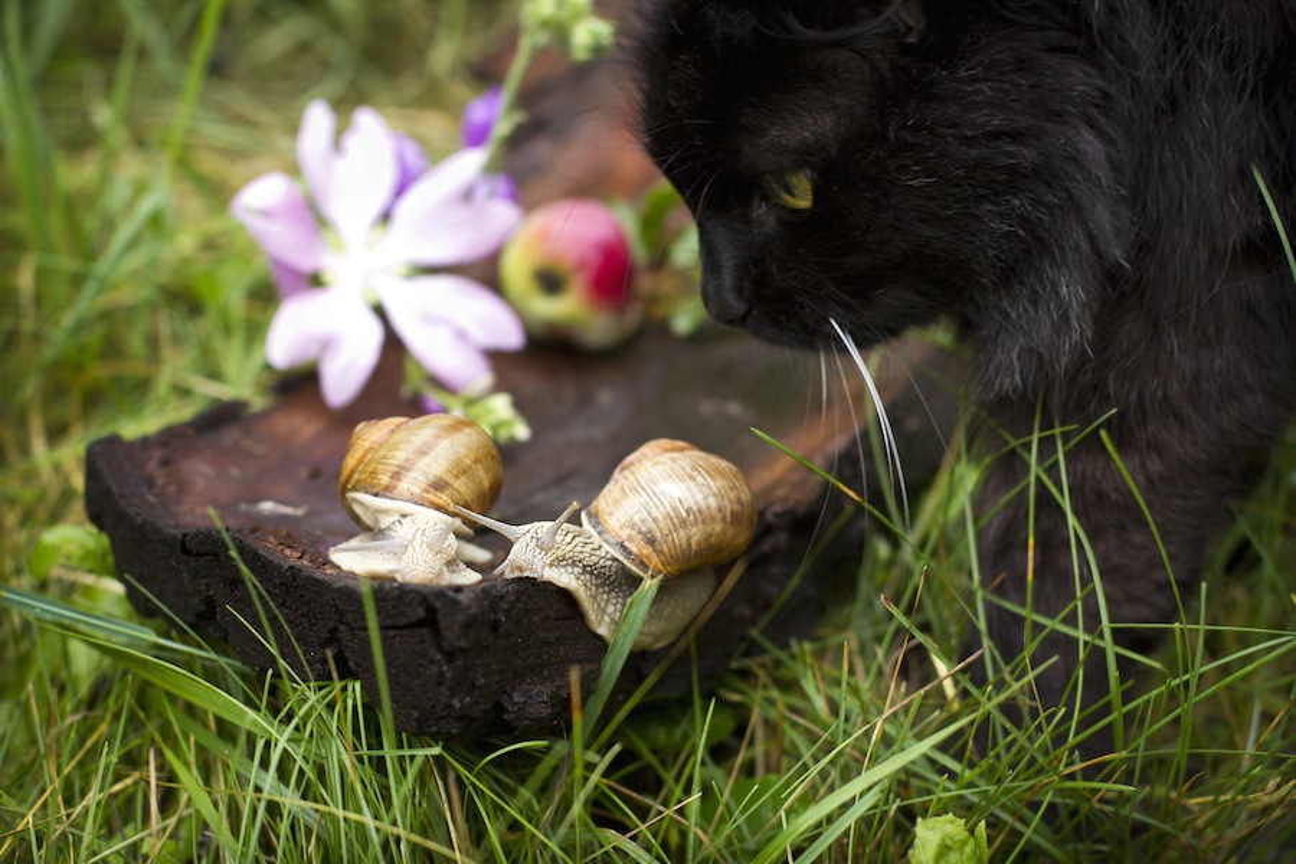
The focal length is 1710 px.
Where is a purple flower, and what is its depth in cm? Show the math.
Location: (379, 257)
Opposite edges: (298, 133), (477, 380)
Apparent size = √((477 − 298)² + (380 − 133)²) = 305 px
True size ≈ 9.0 cm
Distance = focal length × true size ÷ apparent size = 1710 × 9.0 ÷ 305 = 50.5 cm
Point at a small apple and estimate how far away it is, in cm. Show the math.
Location: (572, 275)
Opposite edges: (539, 208), (608, 349)
Apparent size = √((608 − 539)² + (349 − 208)²) = 157 px
True size ≈ 4.9 cm
Distance = focal length × true size ÷ apparent size = 1710 × 4.9 ÷ 157 = 53.4 cm
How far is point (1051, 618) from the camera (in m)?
0.433
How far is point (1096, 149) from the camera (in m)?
0.398
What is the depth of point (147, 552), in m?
0.429
